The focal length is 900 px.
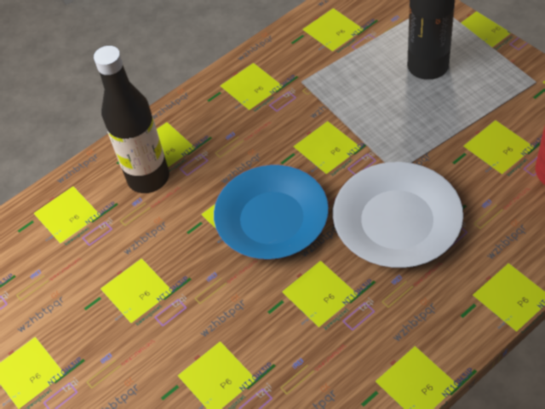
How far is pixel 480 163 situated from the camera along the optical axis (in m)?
1.185

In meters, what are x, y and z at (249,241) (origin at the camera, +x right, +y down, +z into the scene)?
(-0.030, 0.047, 1.138)

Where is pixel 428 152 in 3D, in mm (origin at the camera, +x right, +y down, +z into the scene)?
(210, -70, 1203)

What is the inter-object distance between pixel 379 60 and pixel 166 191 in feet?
1.213

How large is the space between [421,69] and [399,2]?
168mm

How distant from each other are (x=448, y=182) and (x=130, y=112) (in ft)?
1.349

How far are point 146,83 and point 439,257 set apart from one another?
5.056 ft

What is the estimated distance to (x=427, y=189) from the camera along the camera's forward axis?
3.792ft

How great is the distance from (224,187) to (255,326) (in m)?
0.201

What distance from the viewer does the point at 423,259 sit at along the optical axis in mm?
1087

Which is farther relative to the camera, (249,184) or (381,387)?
(249,184)

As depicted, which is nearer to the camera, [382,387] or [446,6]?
[382,387]

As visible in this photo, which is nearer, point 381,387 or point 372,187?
point 381,387

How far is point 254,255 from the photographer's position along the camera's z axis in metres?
1.110

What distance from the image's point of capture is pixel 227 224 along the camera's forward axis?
1.150 m

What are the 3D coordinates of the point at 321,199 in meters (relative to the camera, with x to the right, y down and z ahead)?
(0.063, -0.006, 1.152)

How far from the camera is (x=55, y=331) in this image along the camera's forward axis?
109.7 centimetres

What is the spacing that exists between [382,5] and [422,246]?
0.449 m

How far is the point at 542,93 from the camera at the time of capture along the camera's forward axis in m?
1.245

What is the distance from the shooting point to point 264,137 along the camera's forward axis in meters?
1.246

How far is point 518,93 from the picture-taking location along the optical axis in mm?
1245
